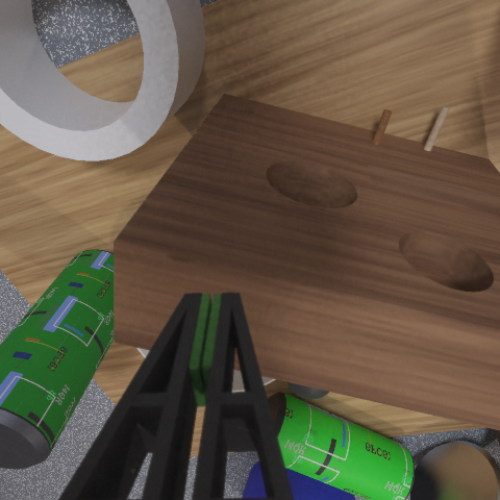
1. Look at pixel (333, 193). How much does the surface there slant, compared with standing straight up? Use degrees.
50°
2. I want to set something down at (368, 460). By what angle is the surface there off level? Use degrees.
60°
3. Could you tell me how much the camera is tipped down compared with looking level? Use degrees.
54°
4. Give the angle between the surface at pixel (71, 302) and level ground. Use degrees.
90°
